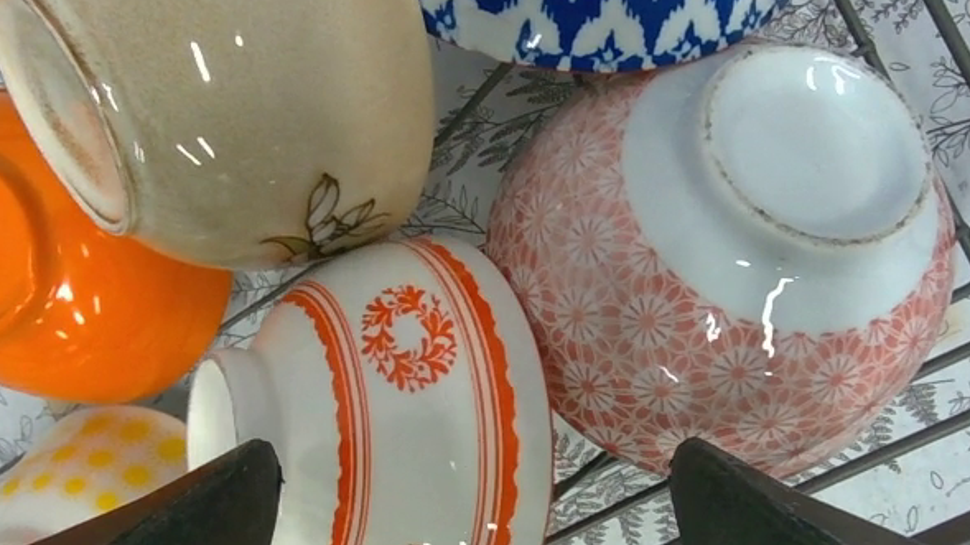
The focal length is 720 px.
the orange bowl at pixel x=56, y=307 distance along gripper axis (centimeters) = 7
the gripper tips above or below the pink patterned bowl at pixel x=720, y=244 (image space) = below
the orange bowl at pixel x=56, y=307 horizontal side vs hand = left
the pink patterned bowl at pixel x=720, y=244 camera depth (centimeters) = 14
